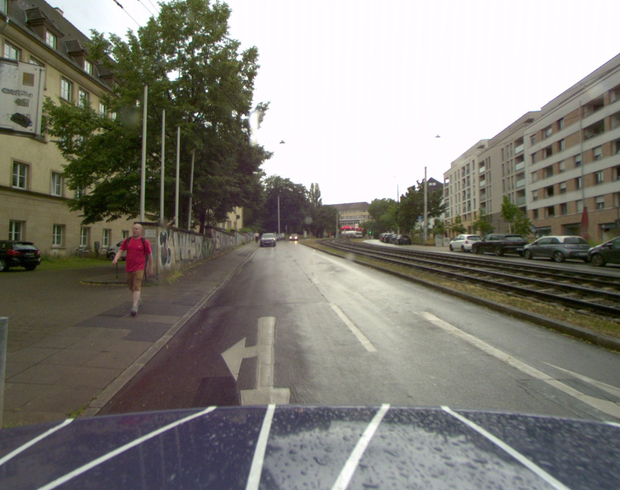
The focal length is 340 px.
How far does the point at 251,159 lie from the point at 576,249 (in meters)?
19.5

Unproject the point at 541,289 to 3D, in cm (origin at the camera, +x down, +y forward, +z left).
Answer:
(122, 1037, -638)

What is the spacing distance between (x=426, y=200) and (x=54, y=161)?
43248mm

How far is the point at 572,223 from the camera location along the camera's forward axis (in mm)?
48468

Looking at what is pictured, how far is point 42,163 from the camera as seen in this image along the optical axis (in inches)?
857

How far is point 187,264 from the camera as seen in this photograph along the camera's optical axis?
13.4m

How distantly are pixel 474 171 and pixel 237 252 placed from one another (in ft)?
231

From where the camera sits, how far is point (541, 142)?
54.2 metres

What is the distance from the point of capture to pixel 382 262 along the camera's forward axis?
60.5ft

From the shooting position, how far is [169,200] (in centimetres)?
1631

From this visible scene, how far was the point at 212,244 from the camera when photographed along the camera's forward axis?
19.2 m

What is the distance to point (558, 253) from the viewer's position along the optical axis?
2065 cm

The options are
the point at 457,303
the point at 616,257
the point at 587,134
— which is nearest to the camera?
the point at 457,303

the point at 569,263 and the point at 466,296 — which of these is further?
the point at 569,263

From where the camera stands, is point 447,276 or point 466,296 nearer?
point 466,296

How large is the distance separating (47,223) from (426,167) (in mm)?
44517

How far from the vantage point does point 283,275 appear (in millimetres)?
13176

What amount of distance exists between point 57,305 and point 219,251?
14581mm

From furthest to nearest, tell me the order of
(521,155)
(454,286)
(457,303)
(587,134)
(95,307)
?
(521,155)
(587,134)
(454,286)
(457,303)
(95,307)

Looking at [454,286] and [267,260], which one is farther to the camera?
[267,260]

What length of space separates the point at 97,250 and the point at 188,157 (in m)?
14.1

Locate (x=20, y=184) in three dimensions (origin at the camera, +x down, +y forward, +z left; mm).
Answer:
(-4296, 21847, 20892)

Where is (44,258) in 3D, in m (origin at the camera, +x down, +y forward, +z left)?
(0.92, 21.23, 18.37)
